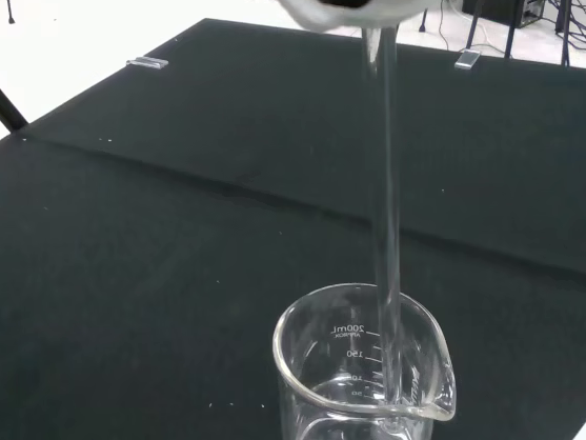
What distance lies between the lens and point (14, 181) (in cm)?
53.5

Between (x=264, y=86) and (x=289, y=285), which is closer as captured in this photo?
(x=289, y=285)

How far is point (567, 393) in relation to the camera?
1.146 ft

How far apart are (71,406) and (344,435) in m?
0.173

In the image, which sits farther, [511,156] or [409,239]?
[511,156]

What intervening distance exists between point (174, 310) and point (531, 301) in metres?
0.224

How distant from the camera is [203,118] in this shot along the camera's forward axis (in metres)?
0.614

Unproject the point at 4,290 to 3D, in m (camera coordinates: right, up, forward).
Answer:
(-0.192, -0.047, 0.427)

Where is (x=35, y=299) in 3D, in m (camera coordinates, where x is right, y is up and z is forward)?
(-0.168, -0.052, 0.419)

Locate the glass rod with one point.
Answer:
[386,233]

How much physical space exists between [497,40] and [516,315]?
2.398m

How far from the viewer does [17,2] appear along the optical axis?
10.387 feet

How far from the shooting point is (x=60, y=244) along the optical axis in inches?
18.26

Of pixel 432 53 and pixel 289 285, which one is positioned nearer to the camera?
pixel 289 285

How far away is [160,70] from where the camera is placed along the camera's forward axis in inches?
27.91

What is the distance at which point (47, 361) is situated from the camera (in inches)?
14.83

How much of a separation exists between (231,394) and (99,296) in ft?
0.405

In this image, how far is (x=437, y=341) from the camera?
25.2cm
